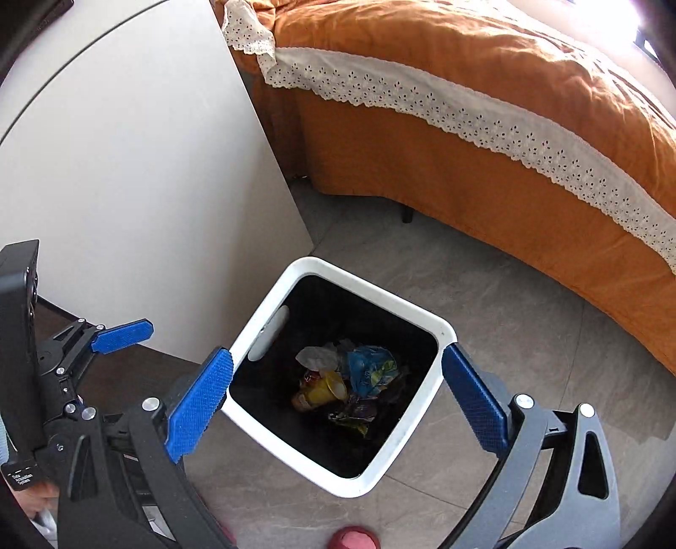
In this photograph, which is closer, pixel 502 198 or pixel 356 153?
pixel 502 198

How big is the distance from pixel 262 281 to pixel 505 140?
1.483 feet

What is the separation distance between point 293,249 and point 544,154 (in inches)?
18.20

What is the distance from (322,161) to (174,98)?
0.36 meters

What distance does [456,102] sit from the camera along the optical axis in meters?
0.24

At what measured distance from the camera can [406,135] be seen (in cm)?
35.0

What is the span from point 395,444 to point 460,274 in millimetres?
477

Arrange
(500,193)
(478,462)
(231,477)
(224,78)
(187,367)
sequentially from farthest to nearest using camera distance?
1. (187,367)
2. (231,477)
3. (478,462)
4. (500,193)
5. (224,78)

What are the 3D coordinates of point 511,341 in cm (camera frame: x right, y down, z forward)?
(39.8, 14.7, 48.3)

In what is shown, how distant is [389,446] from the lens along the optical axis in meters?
0.20

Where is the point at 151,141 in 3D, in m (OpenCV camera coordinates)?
(-0.185, -0.135, 0.181)

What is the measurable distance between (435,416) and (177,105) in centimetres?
64.5

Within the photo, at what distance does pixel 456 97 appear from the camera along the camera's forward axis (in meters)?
0.24

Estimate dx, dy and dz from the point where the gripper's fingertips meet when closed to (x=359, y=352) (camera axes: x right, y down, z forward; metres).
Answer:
(0.034, 0.084, 0.273)

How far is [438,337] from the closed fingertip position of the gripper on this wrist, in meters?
0.15

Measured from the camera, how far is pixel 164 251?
259 mm

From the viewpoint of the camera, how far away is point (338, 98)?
1.078ft

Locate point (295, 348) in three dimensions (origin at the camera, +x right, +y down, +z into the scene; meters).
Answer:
(-0.066, 0.112, 0.395)

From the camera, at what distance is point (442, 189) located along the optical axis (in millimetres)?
418

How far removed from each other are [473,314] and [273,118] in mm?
622

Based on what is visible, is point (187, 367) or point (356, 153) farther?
point (187, 367)

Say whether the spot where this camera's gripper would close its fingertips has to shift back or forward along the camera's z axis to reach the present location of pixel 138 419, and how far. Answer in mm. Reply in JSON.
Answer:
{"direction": "back", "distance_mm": 79}

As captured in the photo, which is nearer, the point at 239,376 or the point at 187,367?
the point at 239,376

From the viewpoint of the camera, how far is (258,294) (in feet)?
1.54

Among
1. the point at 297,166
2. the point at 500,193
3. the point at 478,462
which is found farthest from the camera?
the point at 297,166

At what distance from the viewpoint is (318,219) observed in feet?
2.33

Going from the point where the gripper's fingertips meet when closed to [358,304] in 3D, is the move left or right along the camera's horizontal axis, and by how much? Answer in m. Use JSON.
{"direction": "right", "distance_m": 0.024}
